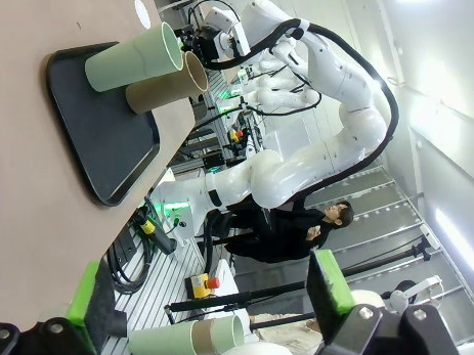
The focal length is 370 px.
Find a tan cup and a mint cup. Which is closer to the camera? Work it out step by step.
Tan cup: pixel (149, 94), depth ~ 74.5 cm
Mint cup: pixel (152, 54), depth ~ 58.3 cm
Comparison: 58.3 < 74.5
Closer to the camera: mint cup
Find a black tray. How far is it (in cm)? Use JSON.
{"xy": [113, 140], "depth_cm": 66.2}
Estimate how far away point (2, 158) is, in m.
0.39
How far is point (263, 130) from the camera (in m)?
3.16
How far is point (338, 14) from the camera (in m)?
4.81
